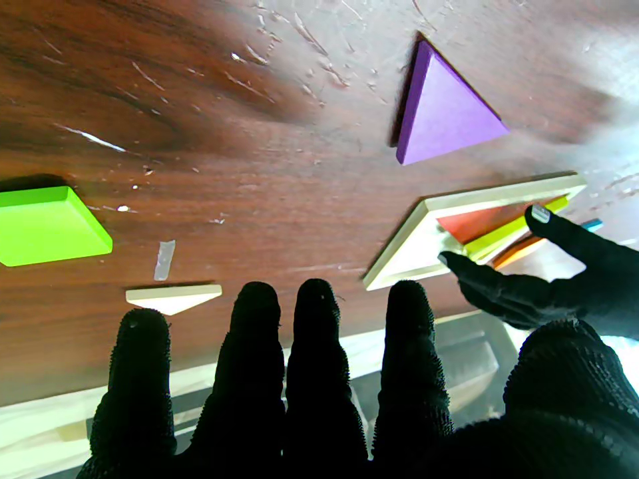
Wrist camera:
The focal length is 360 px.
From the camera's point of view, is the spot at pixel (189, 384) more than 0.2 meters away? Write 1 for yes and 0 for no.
1
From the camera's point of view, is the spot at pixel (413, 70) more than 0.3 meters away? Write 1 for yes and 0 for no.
0
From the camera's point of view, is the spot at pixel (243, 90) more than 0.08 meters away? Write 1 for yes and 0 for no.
1
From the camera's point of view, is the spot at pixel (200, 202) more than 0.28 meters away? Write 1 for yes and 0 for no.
0
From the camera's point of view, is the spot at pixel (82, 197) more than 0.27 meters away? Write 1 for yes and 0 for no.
0
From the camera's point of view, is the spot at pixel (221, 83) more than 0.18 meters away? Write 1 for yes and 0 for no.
0
